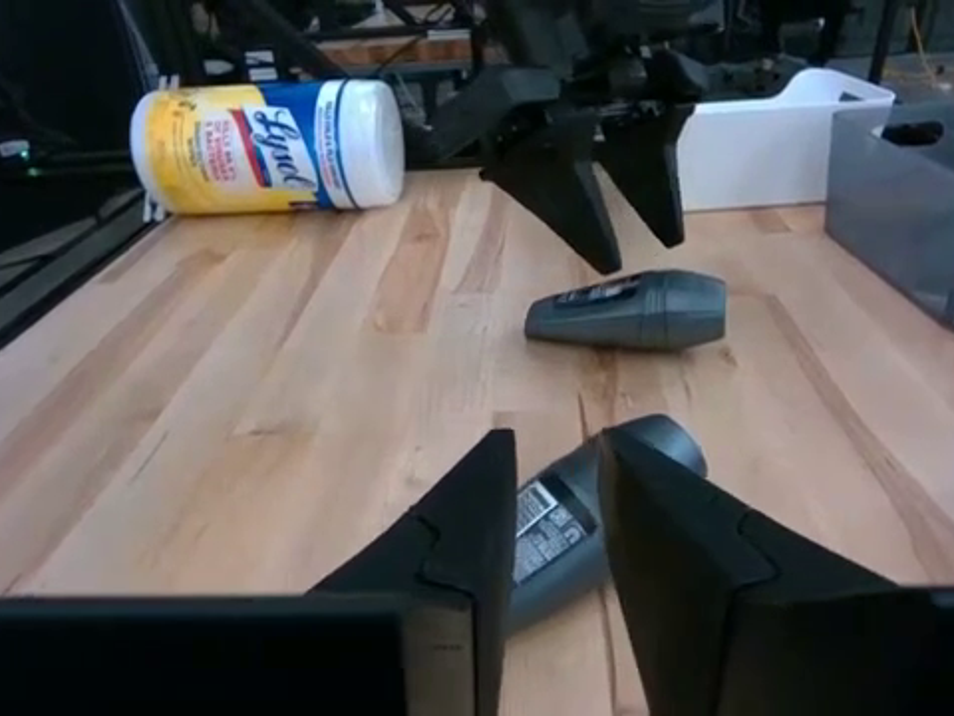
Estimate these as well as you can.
Looking at this frame, how far are the fingertips from the tube at x=561, y=522? Answer in cm. Just the number.
12

